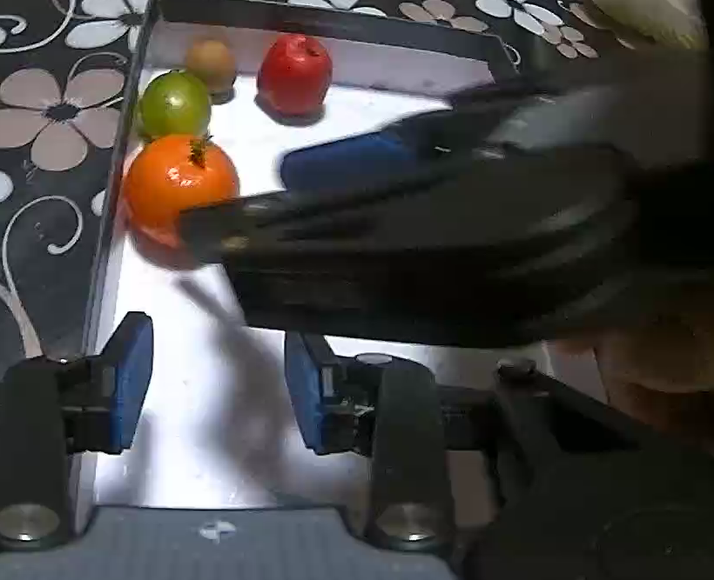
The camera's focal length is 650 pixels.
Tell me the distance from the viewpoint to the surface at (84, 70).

27.8 cm

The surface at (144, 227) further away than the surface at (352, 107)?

no

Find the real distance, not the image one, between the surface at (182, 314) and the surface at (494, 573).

18.0 cm

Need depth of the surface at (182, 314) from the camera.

22.2 cm

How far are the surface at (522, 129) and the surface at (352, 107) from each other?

16.4 cm

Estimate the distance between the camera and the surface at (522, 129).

15.7 cm

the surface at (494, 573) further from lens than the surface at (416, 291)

no

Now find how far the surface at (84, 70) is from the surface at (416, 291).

23.9 cm

